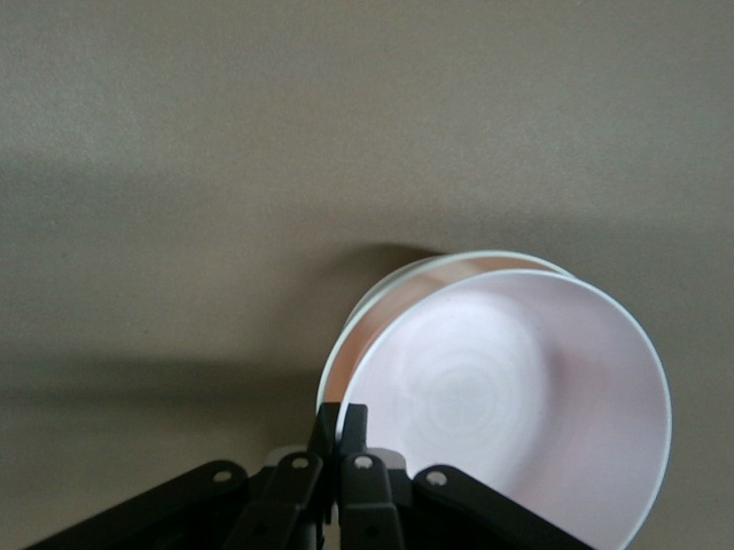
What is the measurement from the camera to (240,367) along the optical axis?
0.190m

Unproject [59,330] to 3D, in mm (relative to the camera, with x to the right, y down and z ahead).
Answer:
(-124, 20, 175)

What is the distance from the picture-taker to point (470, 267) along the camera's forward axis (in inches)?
6.14

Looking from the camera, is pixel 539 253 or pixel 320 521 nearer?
pixel 320 521

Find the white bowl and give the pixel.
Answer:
(379, 292)

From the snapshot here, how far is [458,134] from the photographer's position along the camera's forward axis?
0.187 metres

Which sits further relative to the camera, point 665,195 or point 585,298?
point 665,195

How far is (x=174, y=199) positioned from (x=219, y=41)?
0.202ft

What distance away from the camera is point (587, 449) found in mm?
161

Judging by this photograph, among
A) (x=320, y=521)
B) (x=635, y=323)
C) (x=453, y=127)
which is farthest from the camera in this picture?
(x=453, y=127)

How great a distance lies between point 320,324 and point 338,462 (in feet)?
0.238

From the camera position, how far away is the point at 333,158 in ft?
0.591

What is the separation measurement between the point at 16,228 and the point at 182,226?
0.060 m

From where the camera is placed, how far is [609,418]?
15.6cm

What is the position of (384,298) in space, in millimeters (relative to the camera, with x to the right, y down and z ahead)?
(5, 6, 149)

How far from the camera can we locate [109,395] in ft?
0.601

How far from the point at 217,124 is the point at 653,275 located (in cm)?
21.1

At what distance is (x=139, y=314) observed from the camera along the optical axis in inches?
7.07
